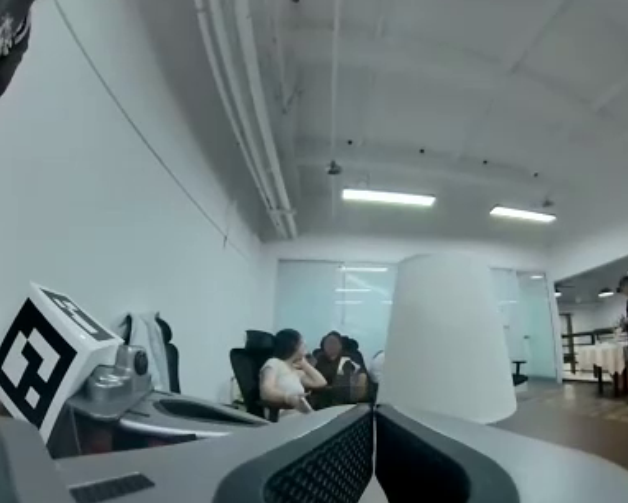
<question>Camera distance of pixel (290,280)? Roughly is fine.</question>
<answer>3.8 meters</answer>
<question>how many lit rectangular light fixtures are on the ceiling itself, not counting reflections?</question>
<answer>There are two lit rectangular fixtures on the ceiling.</answer>
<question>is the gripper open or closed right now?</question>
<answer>It looks closed, with the two dark fingertips meeting in the middle.</answer>
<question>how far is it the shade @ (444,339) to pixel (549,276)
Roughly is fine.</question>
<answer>5.3 meters</answer>
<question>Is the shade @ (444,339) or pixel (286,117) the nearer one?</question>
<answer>the shade @ (444,339)</answer>
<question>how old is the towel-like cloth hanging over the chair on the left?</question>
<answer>Can't tell from a photo.</answer>
